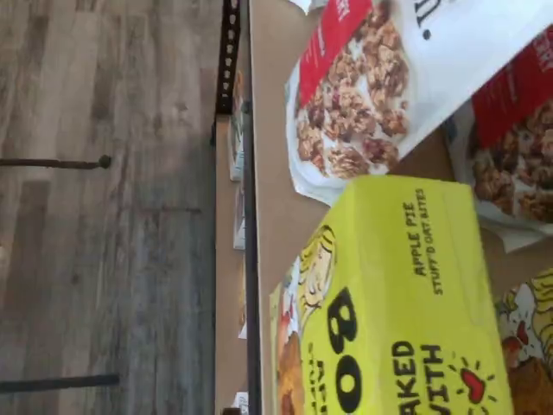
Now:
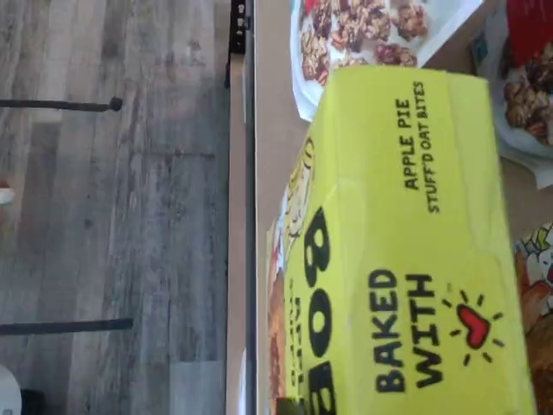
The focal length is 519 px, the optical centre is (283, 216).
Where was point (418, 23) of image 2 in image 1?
[399, 124]
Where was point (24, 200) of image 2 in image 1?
[12, 257]
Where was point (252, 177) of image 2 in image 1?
[254, 245]
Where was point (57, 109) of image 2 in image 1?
[47, 167]
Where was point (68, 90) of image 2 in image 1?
[58, 149]
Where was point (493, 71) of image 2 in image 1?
[463, 151]
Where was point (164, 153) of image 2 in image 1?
[152, 209]
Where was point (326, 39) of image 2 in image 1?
[319, 129]
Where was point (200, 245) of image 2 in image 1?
[187, 298]
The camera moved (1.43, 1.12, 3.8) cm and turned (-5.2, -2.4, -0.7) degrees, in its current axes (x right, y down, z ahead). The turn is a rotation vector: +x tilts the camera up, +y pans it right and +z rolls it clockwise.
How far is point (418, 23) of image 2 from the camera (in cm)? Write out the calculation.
Same point in image 1: (399, 124)
Lens distortion: small
Corrected for the turn = (399, 124) rotated by (5.2, 2.4, 0.7) degrees = (426, 75)
Shift in y = 75 − 23 = 52 px
Pixels from centre = 75 − 216 = -141 px
Depth = (focal length × move down − pixels from centre × move ahead) ÷ shift = (519 × 1.12 − (-141) × 3.8) ÷ 52 = (581.28 − (-535.8)) ÷ 52 = 1117.08 ÷ 52 = 21.5 cm
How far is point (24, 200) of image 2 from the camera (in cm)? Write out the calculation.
Same point in image 1: (12, 257)
Lens distortion: small
Corrected for the turn = (12, 257) rotated by (5.2, 2.4, 0.7) degrees = (40, 206)
Shift in x = 40 − 24 = 16 px
Pixels from centre = 40 − 283 = -243 px
Depth = (focal length × move right − pixels from centre × move ahead) ÷ shift = (519 × 1.43 − (-243) × 3.8) ÷ 16 = (742.17 − (-923.4)) ÷ 16 = 1665.57 ÷ 16 = 104.1 cm
